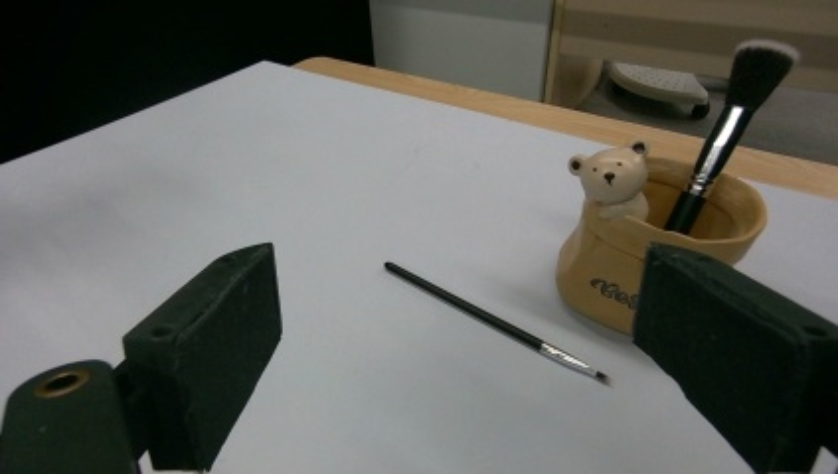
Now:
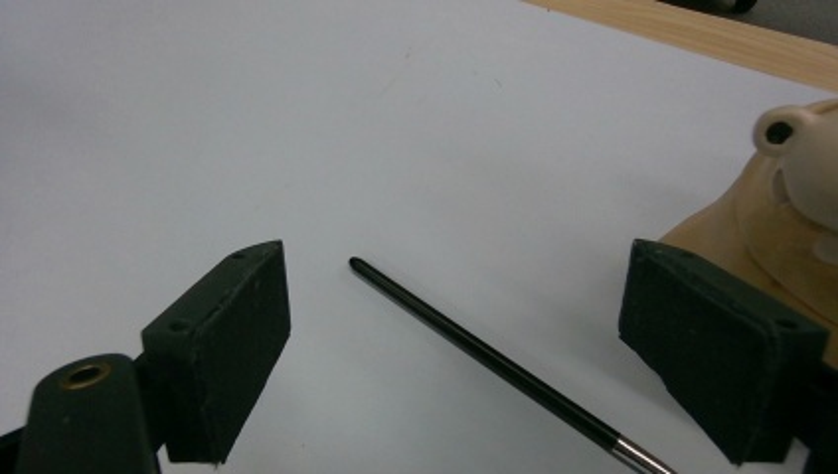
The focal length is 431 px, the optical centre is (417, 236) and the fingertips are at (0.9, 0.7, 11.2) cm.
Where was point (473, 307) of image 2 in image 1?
[465, 287]
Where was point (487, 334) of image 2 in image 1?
[475, 301]
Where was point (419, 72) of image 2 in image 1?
[425, 160]
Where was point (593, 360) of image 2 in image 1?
[536, 311]
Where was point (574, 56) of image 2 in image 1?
[527, 148]
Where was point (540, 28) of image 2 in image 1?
[506, 132]
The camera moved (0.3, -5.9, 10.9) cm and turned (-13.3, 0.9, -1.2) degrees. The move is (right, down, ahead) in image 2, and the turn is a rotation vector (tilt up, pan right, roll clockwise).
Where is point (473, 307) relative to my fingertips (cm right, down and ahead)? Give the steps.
Match in image 1: (465, 287)
Lens distortion: small
Without the rotation = (465, 287) rotated by (13.3, -0.9, 1.2) degrees = (458, 187)
Disparity in y = 187 - 307 = -120 px
Pixels from centre = 187 - 236 = -49 px
Depth = (focal length · move down - pixels from centre · move ahead) / disparity = (431 · (-5.9) - (-49) · 10.9) / (-120) = (-2542.9 - (-534.1)) / (-120) = -2008.8 / (-120) = 16.7 cm
Right of the camera = (x - centre x) · depth / focal length = (473 - 417) · 16.7 / 431 = 2.2 cm
Down from the camera = (y - centre y) · depth / focal length = (307 - 236) · 16.7 / 431 = 2.8 cm
From the fingertips = (right, down, depth) - fingertips = (2.2, 2.8, 16.7) - (0.9, 0.7, 11.2) = (1.3, 2.1, 5.5) cm
Would the fingertips close on that exact spot? no
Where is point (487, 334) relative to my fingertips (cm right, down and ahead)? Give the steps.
Match in image 1: (475, 301)
Lens distortion: small
Without the rotation = (475, 301) rotated by (13.3, -0.9, 1.2) degrees = (467, 201)
Disparity in y = 201 - 334 = -133 px
Pixels from centre = 201 - 236 = -35 px
Depth = (focal length · move down - pixels from centre · move ahead) / disparity = (431 · (-5.9) - (-35) · 10.9) / (-133) = (-2542.9 - (-381.5)) / (-133) = -2161.4 / (-133) = 16.3 cm
Right of the camera = (x - centre x) · depth / focal length = (487 - 417) · 16.3 / 431 = 2.6 cm
Down from the camera = (y - centre y) · depth / focal length = (334 - 236) · 16.3 / 431 = 3.7 cm
From the fingertips = (right, down, depth) - fingertips = (2.6, 3.7, 16.3) - (0.9, 0.7, 11.2) = (1.7, 3.0, 5.1) cm
Would the fingertips close on that exact spot? no
